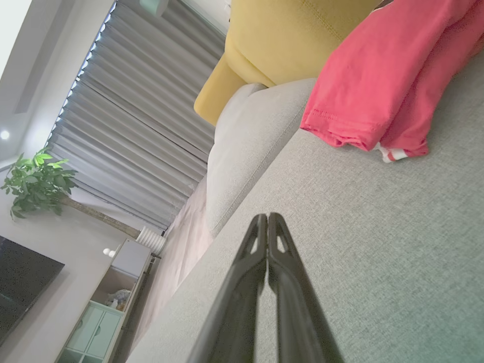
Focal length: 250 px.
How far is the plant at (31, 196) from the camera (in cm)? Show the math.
Real size ≈ 77.3 cm
Edges: (20, 218), (53, 158)
Size in the image = √((53 - 20)² + (218 - 158)²) = 68 px
Distance = focal length × real size / size in the image = 250 × 77.3 / 68 = 284.2 cm
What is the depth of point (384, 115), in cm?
18.1
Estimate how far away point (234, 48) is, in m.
1.58
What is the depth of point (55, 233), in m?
2.82
